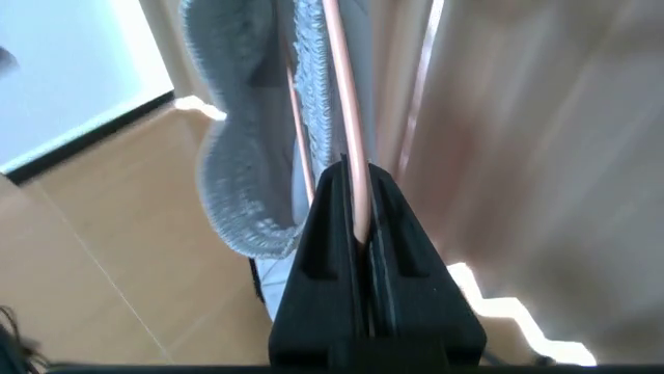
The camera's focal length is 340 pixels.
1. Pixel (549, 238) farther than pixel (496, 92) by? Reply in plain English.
14.0 cm more distance.
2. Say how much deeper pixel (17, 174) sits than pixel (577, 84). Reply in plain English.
Pixel (17, 174) is farther by 95.3 cm.
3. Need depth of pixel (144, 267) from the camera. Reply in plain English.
Its depth is about 121.8 cm.
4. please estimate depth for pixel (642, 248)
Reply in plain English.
Somewhere near 65.9 cm.
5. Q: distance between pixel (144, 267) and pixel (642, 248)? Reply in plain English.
Close to 143.3 cm.
